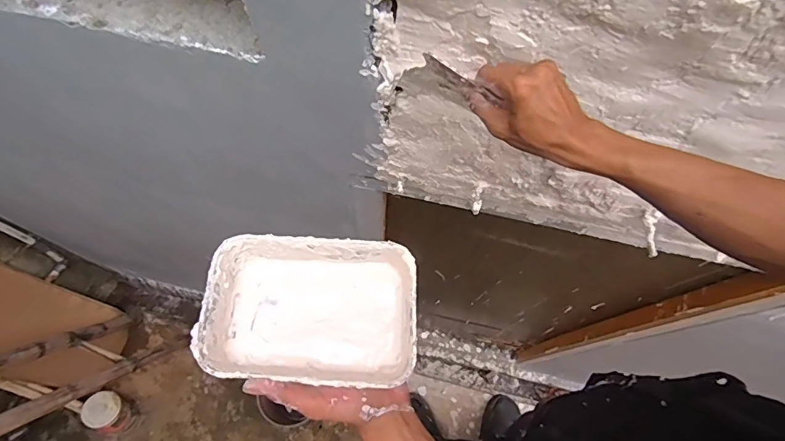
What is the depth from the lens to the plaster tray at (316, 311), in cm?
39.2
